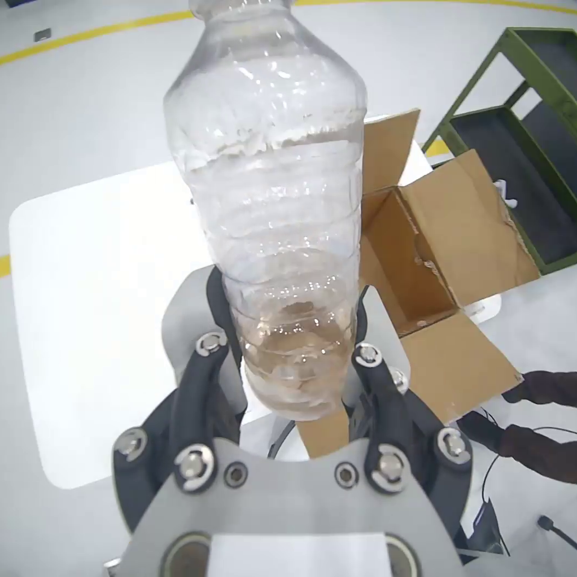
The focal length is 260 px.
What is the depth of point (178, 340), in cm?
9.7
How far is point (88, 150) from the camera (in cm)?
124.9
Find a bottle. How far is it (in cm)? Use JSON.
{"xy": [249, 153], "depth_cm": 7.7}
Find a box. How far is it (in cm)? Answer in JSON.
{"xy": [441, 243], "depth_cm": 42.3}
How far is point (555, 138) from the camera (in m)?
1.02
